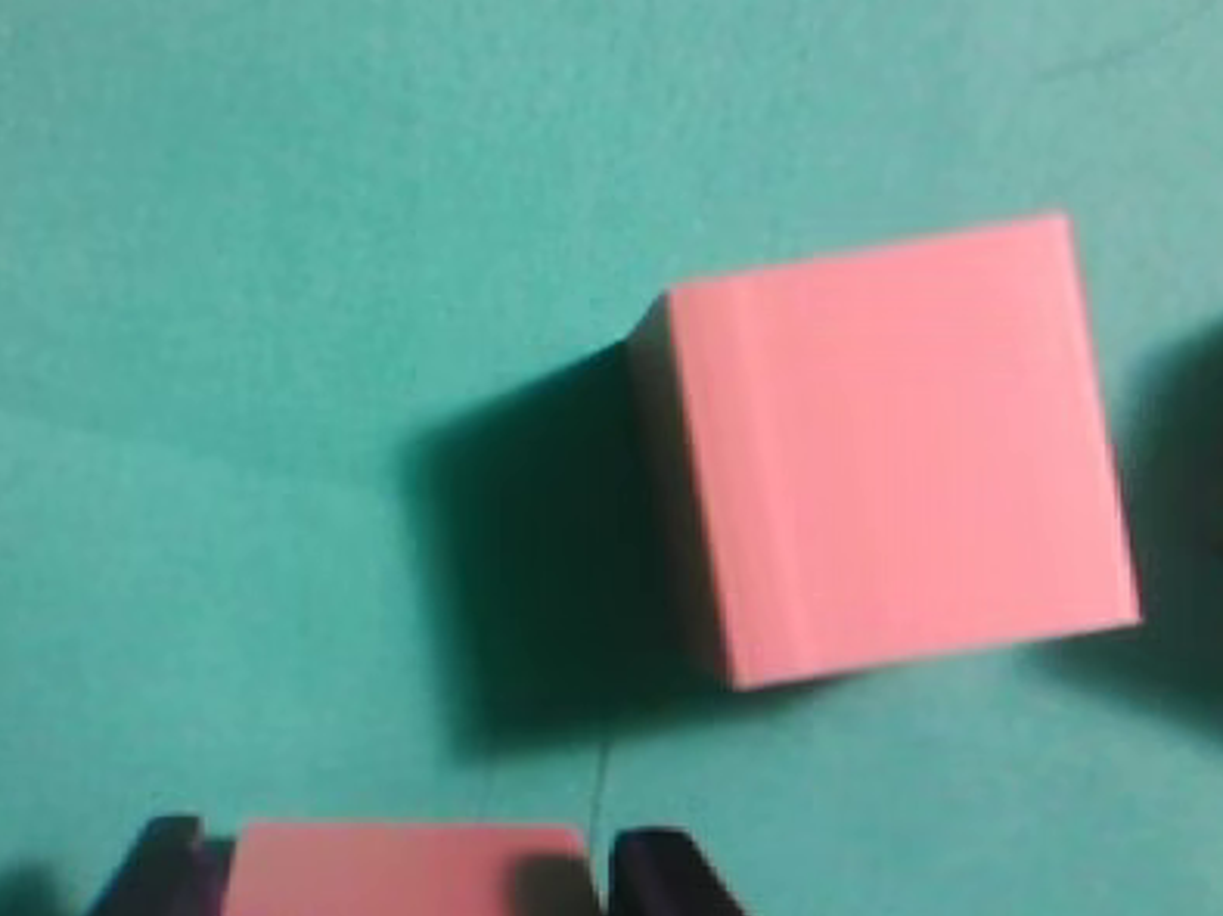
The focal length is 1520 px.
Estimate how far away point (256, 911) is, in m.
0.11
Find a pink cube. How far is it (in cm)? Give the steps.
Position in the image: (873, 420)
Endpoints: (844, 256), (918, 653)
Span in pixels = sqrt((918 - 844)^2 + (653 - 256)^2) = 404 px
Actual span: about 3.0 cm
Distance from the camera = focal length * actual span / span in pixels = 1520 * 3.0 / 404 = 11.3 cm
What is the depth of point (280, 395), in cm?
14.6
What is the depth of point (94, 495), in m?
0.15
